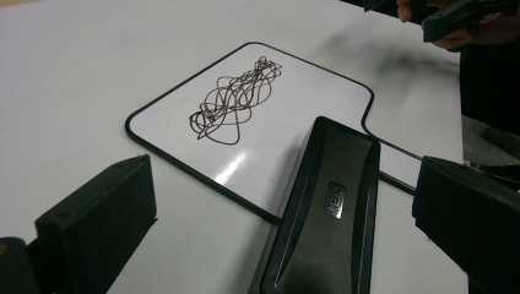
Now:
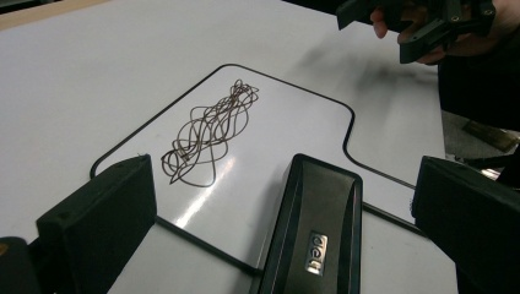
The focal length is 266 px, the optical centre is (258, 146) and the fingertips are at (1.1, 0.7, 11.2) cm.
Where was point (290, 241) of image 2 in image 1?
[310, 187]
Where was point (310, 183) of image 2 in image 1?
[331, 141]
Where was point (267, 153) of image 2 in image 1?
[289, 121]
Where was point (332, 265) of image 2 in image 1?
[349, 211]
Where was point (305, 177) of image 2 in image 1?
[327, 135]
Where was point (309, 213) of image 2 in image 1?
[329, 166]
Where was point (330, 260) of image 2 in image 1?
[347, 207]
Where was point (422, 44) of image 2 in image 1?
[447, 22]
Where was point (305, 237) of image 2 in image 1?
[325, 185]
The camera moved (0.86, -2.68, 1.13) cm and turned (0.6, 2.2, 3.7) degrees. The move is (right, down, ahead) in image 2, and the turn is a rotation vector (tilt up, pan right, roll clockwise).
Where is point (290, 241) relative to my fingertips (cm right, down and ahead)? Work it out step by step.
In image 1: (310, 187)
Lens distortion: small
With the camera's turn undone = (310, 187) rotated by (-0.6, -2.2, -3.7) degrees = (302, 186)
Shift in y = 186 − 241 = -55 px
Pixels from centre = 186 − 146 = 40 px
Depth = (focal length × move down − pixels from centre × move ahead) ÷ shift = (266 × (-2.68) − 40 × 1.13) ÷ (-55) = (-712.88 − 45.2) ÷ (-55) = -758.08 ÷ (-55) = 13.8 cm
Right of the camera = (x − centre x) × depth ÷ focal length = (290 − 258) × 13.8 ÷ 266 = 1.7 cm
Down from the camera = (y − centre y) × depth ÷ focal length = (241 − 146) × 13.8 ÷ 266 = 4.9 cm
From the fingertips = (right, down, depth) − fingertips = (1.7, 4.9, 13.8) − (1.1, 0.7, 11.2) = (0.6, 4.2, 2.6) cm
Would closing now pinch that exact spot? no
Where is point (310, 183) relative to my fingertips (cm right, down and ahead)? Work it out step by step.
In image 1: (331, 141)
Lens distortion: small
With the camera's turn undone = (331, 141) rotated by (-0.6, -2.2, -3.7) degrees = (320, 139)
Shift in y = 139 − 183 = -44 px
Pixels from centre = 139 − 146 = -7 px
Depth = (focal length × move down − pixels from centre × move ahead) ÷ shift = (266 × (-2.68) − (-7) × 1.13) ÷ (-44) = (-712.88 − (-7.91)) ÷ (-44) = -704.97 ÷ (-44) = 16.0 cm
Right of the camera = (x − centre x) × depth ÷ focal length = (310 − 258) × 16.0 ÷ 266 = 3.1 cm
Down from the camera = (y − centre y) × depth ÷ focal length = (183 − 146) × 16.0 ÷ 266 = 2.2 cm
From the fingertips = (right, down, depth) − fingertips = (3.1, 2.2, 16.0) − (1.1, 0.7, 11.2) = (2.0, 1.5, 4.8) cm
Would closing now pinch that exact spot? no
